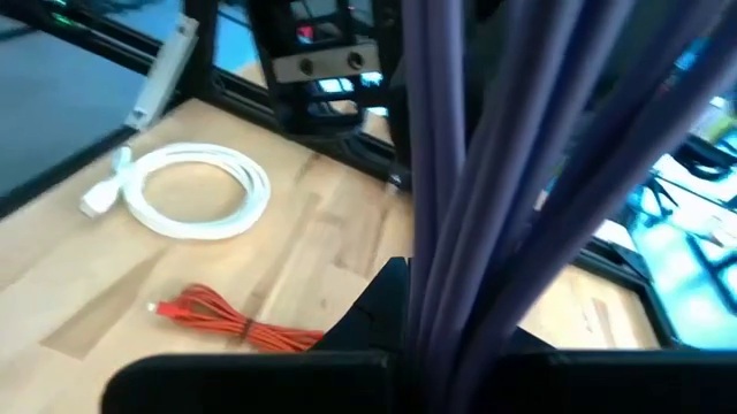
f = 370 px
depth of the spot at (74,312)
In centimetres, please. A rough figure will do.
approximately 28 centimetres

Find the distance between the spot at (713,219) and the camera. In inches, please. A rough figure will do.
approximately 123 inches

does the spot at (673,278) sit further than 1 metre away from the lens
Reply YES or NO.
YES

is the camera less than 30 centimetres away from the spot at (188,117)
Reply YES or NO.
NO

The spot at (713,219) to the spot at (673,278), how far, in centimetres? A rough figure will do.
approximately 135 centimetres

